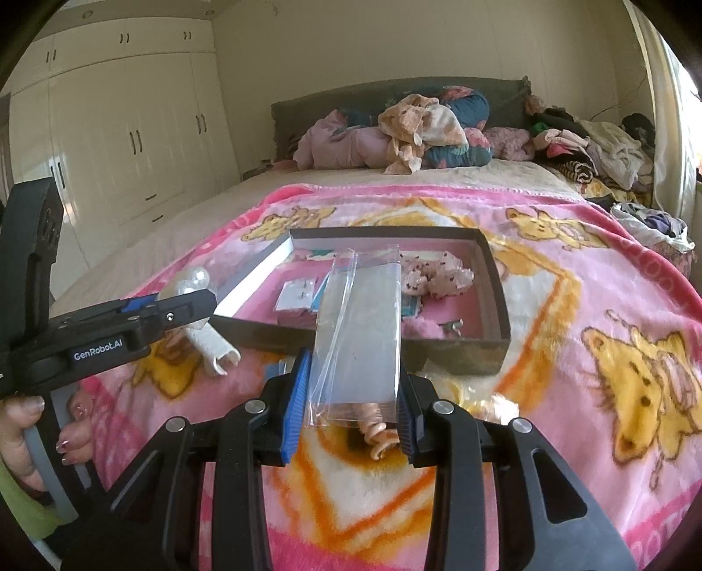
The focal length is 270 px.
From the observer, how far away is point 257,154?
248.1cm

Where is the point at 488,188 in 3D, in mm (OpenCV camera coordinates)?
(394, -280, 644)

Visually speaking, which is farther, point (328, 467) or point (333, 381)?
point (328, 467)

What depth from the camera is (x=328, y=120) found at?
5.690ft

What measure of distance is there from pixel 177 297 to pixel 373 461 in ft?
0.536

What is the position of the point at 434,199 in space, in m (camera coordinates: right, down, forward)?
(0.196, -0.205, 0.573)

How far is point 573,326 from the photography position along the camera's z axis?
0.652 ft

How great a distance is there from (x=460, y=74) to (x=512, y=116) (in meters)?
0.552

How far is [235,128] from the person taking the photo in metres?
2.375

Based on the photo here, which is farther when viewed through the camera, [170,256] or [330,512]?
[170,256]

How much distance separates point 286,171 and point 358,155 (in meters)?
0.659

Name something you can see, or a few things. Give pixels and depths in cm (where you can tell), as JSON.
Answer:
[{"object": "copper spiral hair tie", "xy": [380, 435]}, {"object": "long flat clear packet", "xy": [360, 325]}, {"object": "crinkled clear bag", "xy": [487, 404]}, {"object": "white earring card", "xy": [299, 297], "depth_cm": 30.3}]

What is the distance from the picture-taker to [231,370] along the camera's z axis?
0.236 m

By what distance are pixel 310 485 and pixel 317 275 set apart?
26.5 centimetres

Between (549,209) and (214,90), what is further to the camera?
(214,90)

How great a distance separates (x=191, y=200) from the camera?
2198 millimetres

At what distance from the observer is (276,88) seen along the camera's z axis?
78.97 inches

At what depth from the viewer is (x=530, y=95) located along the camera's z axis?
3.924ft
